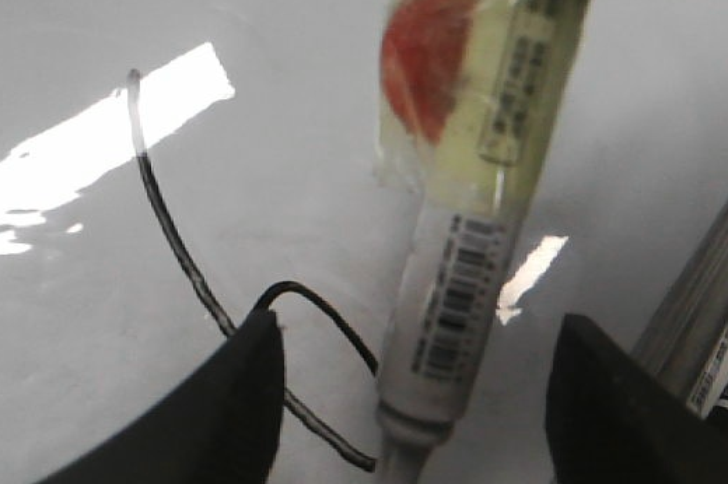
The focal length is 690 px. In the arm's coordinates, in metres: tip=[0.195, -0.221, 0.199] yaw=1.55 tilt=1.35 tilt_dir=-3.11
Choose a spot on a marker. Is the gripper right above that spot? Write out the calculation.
Marker: pixel (727, 416)
Where the gripper would land: (415, 361)
Offset right in the picture: about 0.119 m
Offset up in the picture: about 0.159 m (measured in the arm's xy plane; from this camera angle, the point appears below the landing spot)
Picture right, in the arm's axes = (cos(yaw), sin(yaw)) = (cos(1.55), sin(1.55)) = (0.021, 1.000)
Picture up, in the arm's axes = (-sin(yaw), cos(yaw)) = (-1.000, 0.021)
Move = offset right * picture right + offset up * picture up = 0.119 * (0.021, 1.000) + 0.159 * (-1.000, 0.021) = (-0.157, 0.122) m
Target = tip + move = (0.195, -0.221) + (-0.157, 0.122) = (0.038, -0.099) m
Distance to move = sqrt((-0.157)^2 + 0.122^2) = 0.199 m
Lined up (within 0.02 m)? 0.199 >= 0.02, so no
